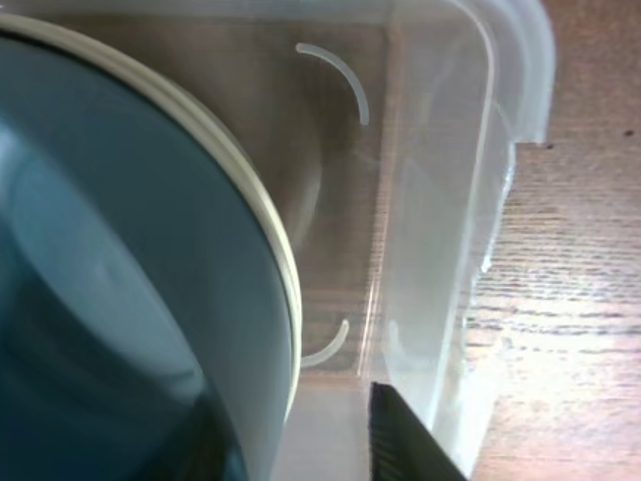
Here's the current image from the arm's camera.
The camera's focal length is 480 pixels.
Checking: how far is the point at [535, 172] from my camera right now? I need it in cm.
19.6 cm
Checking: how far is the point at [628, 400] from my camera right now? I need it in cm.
24.5 cm
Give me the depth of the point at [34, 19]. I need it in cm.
17.0 cm
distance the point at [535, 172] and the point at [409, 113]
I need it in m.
0.057 m
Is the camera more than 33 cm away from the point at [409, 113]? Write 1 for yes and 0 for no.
0
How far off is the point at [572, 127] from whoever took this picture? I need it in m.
0.188 m
